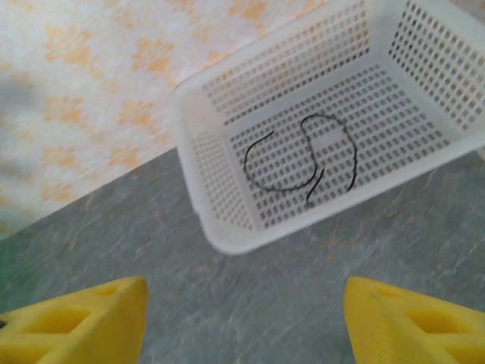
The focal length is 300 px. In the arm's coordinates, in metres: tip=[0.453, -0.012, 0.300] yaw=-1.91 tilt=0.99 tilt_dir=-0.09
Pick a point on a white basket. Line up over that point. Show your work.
White basket: pixel (395, 67)
Where the gripper would land: (334, 323)
Error right in the picture ~ 0.132 m
Error up in the picture ~ 0.330 m
Picture right, in the arm's axes = (cos(yaw), sin(yaw)) = (cos(-1.91), sin(-1.91)) = (-0.333, -0.943)
Picture up, in the arm's axes = (-sin(yaw), cos(yaw)) = (0.943, -0.333)
Move = error right * picture right + error up * picture up = 0.132 * (-0.333, -0.943) + 0.330 * (0.943, -0.333) = (0.267, -0.234) m
Goal = tip + move = (0.453, -0.012) + (0.267, -0.234) = (0.720, -0.246) m
Distance to move = sqrt(0.267**2 + (-0.234)**2) = 0.355 m
Lined up before moving (within 0.02 m)? 0.355 >= 0.02, so no
